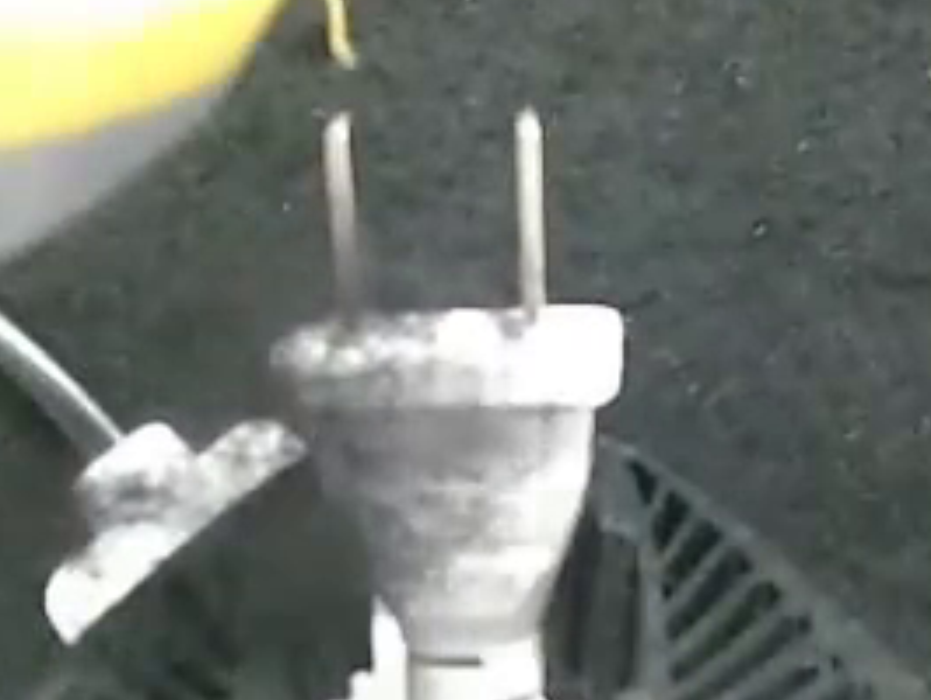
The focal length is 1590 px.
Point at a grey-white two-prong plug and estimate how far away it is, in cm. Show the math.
Location: (446, 425)
Opposite edges: (302, 430), (582, 496)
Size in pixels = √((582 − 302)² + (496 − 430)²) = 288 px
Actual size ≈ 2.1 cm
Depth = focal length × actual size ÷ size in pixels = 1590 × 2.1 ÷ 288 = 11.6 cm
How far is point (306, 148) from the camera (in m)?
0.177
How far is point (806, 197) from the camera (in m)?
0.187
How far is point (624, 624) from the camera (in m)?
0.113
